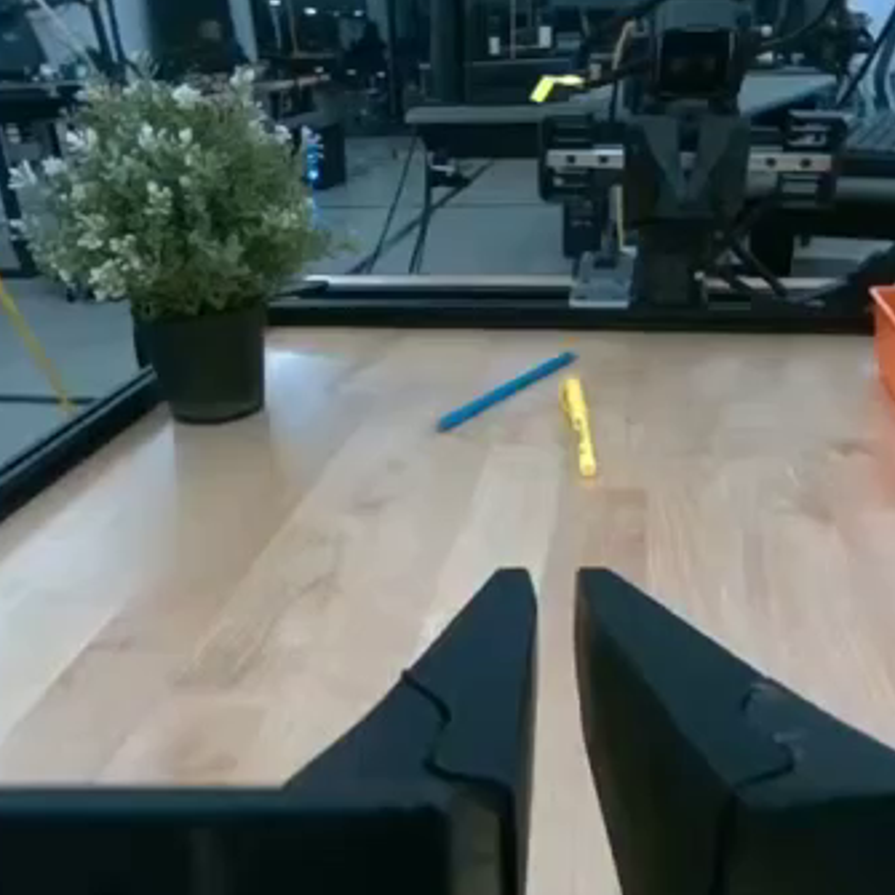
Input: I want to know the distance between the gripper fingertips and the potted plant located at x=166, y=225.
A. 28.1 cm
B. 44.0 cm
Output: B. 44.0 cm
